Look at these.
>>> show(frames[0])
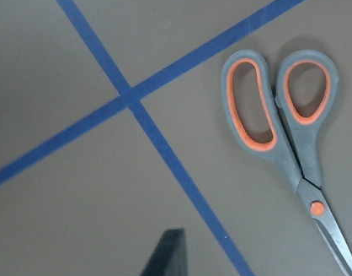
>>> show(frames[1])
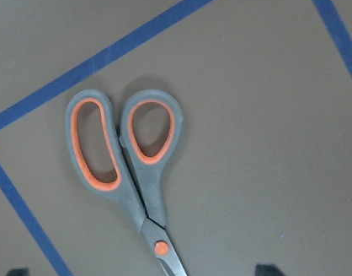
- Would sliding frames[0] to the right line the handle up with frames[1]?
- No.
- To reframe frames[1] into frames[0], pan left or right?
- Left.
